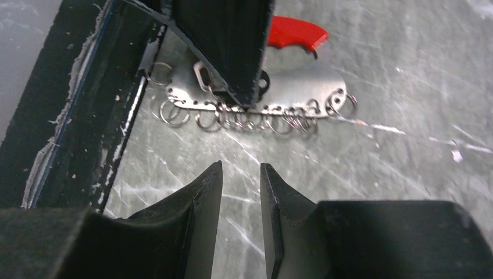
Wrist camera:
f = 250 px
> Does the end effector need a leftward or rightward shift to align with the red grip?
Right
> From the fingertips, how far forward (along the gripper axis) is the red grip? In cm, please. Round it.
13 centimeters
